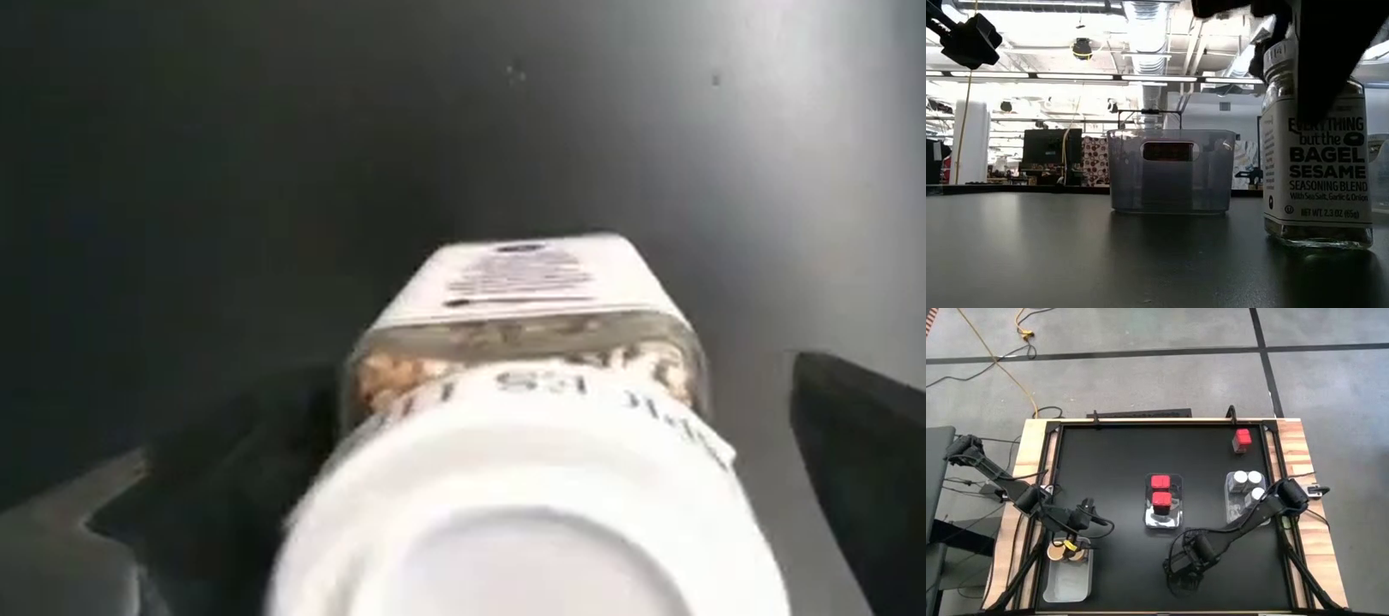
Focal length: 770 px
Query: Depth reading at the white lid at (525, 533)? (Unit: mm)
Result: Approximately 61mm.
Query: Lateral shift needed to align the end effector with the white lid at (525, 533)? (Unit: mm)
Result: Left 8mm.
